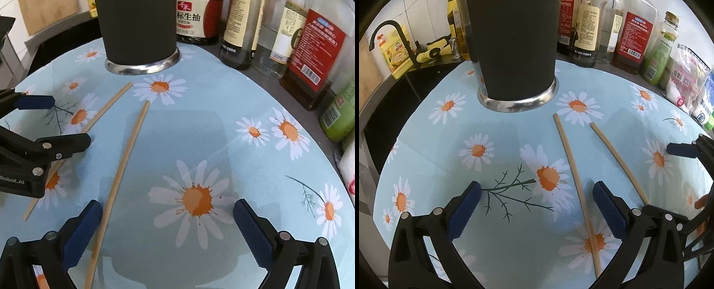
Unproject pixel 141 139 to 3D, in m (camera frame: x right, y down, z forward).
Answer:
(-0.032, -0.004, 0.141)

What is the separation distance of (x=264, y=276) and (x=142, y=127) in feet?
0.554

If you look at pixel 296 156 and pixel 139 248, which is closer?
pixel 139 248

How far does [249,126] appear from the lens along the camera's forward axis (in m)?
0.155

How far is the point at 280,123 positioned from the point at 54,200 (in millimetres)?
246

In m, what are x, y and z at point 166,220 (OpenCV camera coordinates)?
(-0.007, 0.053, 0.106)

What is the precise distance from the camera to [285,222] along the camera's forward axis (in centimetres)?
10.4

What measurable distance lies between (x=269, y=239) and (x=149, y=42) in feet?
0.713

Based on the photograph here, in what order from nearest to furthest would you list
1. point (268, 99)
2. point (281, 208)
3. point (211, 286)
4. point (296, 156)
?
point (211, 286) < point (281, 208) < point (296, 156) < point (268, 99)

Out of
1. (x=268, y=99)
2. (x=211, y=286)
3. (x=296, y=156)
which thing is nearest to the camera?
(x=211, y=286)

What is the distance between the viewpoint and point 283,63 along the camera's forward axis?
0.599 feet

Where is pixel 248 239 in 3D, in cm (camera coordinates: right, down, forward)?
(4.5, 5.7, 8.1)

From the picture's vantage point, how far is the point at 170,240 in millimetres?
98

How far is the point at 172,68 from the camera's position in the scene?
20.7 centimetres

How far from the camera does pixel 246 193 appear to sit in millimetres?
119

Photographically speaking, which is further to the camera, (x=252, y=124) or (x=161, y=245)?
(x=252, y=124)

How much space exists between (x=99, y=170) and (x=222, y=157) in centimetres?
10.4

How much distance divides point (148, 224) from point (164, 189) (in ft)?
0.093

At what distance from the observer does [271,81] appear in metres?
0.212

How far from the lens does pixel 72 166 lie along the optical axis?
124 mm

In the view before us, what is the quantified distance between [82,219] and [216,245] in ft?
0.299

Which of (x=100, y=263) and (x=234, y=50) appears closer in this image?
(x=100, y=263)

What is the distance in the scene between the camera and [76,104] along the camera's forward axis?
0.549 feet
